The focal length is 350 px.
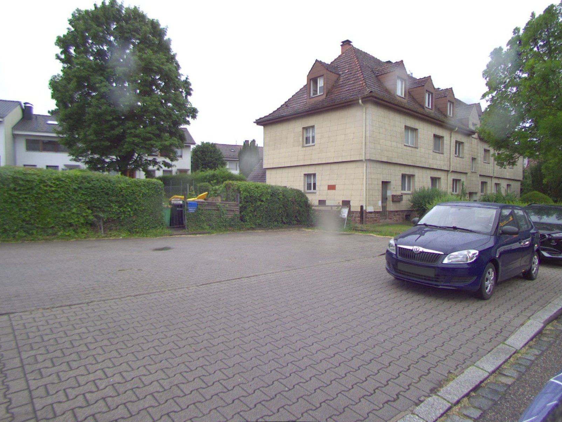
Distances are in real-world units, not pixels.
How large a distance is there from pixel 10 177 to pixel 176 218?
5709 mm

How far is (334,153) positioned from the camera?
18756 mm

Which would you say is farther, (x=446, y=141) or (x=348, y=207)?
(x=446, y=141)

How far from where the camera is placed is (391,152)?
18479 millimetres

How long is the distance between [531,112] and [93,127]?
84.5 feet

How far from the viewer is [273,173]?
2277cm

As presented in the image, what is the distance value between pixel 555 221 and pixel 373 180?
29.7 feet

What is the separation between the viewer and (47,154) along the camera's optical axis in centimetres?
3765

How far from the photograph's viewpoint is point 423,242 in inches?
217

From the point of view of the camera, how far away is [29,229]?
33.9ft

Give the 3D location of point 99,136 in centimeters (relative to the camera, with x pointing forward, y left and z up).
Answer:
(2968, 1543, 613)

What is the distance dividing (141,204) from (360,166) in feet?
35.1

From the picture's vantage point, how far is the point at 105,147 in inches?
1186

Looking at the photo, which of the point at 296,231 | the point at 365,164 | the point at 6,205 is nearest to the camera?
the point at 6,205

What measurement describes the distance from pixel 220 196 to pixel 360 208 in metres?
7.11

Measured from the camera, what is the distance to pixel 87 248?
30.3 feet

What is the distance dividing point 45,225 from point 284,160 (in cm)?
1375

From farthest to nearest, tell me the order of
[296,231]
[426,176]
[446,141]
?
[446,141] → [426,176] → [296,231]

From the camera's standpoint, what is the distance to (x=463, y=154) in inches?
1008

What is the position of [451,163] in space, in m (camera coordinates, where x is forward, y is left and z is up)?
(23.83, -11.69, 3.12)

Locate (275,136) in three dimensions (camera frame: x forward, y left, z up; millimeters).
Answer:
(22236, 325, 4546)

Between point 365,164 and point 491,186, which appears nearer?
point 365,164
